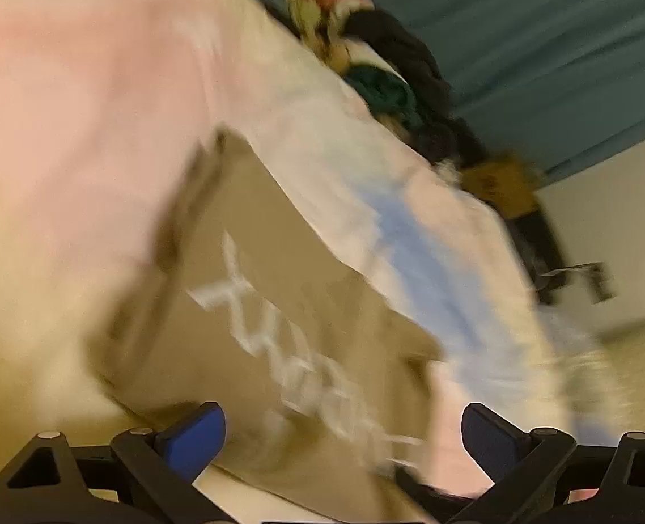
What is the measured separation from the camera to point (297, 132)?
0.463 metres

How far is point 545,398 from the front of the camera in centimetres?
71.2

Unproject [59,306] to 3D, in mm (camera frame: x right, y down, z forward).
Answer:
(-126, 18, 173)

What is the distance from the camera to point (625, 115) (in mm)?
1572

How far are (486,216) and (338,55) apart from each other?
0.661 metres

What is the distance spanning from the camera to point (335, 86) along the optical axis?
1.940 feet

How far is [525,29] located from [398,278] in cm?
149.6

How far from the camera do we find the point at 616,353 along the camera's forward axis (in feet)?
4.287

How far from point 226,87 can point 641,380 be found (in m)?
1.623

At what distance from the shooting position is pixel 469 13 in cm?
135.1

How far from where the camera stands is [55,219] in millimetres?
187

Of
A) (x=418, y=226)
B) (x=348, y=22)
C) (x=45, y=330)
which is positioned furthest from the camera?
(x=348, y=22)

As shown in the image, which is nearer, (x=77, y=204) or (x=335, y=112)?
(x=77, y=204)

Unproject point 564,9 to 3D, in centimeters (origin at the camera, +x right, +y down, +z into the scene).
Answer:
(93.9, -104.7, 126.6)

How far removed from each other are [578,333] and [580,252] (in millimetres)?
713

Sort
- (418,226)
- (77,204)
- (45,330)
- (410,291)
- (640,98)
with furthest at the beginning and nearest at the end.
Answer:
(640,98)
(418,226)
(410,291)
(77,204)
(45,330)

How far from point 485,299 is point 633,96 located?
168.9 centimetres

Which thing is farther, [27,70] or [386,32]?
[386,32]

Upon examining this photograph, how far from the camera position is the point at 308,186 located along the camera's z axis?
1.415 feet

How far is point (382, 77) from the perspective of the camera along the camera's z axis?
45.52 inches

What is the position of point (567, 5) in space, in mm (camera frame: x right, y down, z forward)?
(945, -1062, 1246)

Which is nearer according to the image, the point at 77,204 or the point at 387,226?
the point at 77,204

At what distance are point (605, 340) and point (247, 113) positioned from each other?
156.7cm
